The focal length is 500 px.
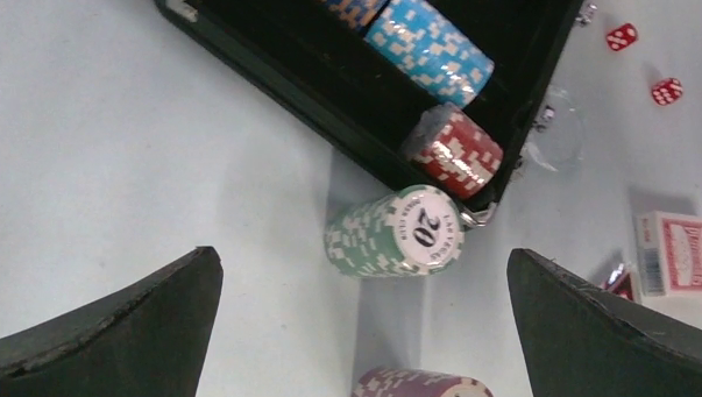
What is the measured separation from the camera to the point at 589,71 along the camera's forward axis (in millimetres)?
400

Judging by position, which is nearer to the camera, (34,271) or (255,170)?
(34,271)

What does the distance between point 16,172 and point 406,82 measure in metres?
0.19

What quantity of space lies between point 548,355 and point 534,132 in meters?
0.27

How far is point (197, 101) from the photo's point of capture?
0.25 m

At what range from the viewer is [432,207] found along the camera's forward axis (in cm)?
22.1

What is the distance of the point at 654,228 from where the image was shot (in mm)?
372

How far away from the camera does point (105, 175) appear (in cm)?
22.8

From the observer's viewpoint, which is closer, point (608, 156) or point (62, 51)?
point (62, 51)

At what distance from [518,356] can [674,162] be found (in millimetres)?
252

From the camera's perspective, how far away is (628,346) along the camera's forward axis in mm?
79

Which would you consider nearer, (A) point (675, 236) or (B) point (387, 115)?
(B) point (387, 115)

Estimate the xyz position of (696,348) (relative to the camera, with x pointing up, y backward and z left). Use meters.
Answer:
(-0.022, -0.072, -0.052)

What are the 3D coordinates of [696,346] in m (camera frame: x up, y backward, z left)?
(-0.023, -0.074, -0.053)

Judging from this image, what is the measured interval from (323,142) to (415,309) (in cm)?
10.7

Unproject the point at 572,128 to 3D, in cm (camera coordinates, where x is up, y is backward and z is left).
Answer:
(5.3, -37.0, -16.7)

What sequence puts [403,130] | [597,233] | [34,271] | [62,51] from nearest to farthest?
[34,271], [62,51], [403,130], [597,233]

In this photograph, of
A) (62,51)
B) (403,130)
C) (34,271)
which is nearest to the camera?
(34,271)

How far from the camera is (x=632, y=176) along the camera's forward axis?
1.303 ft

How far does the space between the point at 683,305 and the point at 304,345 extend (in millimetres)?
328

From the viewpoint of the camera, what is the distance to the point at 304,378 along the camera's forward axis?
248 mm

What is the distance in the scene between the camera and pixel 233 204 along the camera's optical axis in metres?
0.25

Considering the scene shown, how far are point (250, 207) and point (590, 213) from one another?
0.839ft
